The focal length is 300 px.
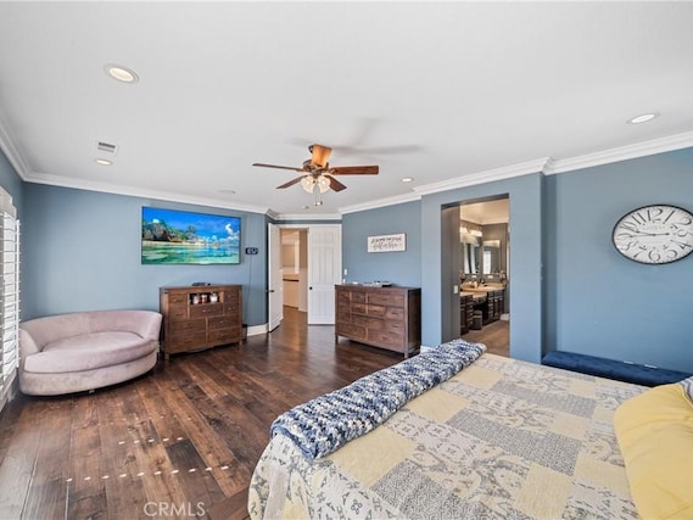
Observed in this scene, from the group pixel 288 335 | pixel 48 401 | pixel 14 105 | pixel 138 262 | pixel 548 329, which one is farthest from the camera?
pixel 288 335

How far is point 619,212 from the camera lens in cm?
313

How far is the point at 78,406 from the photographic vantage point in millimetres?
2678

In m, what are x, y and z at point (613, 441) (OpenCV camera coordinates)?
(1.12, 0.76, 1.31)

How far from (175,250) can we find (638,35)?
5269 mm

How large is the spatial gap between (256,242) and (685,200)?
554 centimetres

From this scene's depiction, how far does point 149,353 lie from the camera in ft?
11.2

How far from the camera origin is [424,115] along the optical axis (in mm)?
2278

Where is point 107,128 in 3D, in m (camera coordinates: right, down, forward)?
(-2.01, -1.10, 2.36)

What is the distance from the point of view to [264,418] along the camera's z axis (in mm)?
2555

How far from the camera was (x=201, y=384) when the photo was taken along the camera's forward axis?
3.24m

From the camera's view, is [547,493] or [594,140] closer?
[547,493]

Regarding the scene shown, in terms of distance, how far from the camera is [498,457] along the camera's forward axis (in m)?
1.19

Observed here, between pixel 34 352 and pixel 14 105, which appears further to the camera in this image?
pixel 34 352

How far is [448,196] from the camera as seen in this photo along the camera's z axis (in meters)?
4.16

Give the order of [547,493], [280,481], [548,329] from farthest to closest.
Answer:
[548,329] → [280,481] → [547,493]

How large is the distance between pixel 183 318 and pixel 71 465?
2.41 metres

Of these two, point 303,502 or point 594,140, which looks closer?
point 303,502

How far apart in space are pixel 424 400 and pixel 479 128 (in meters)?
2.18

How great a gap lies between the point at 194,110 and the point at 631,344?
4.49 m

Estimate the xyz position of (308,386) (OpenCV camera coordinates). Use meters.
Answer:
(-0.43, 1.40, 3.24)

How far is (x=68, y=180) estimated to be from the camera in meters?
3.64

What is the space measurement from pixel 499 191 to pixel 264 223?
404 centimetres
